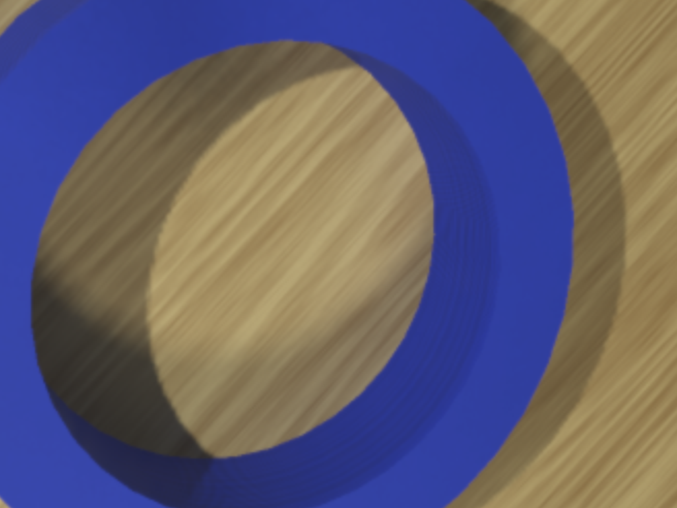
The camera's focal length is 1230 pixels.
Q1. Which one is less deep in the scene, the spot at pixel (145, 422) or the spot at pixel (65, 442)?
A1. The spot at pixel (65, 442) is in front.

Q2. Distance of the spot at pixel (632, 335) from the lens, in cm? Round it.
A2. 25 cm, roughly.

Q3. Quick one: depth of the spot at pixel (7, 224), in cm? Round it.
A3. 17 cm.

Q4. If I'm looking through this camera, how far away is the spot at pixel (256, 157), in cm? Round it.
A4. 21 cm from the camera.

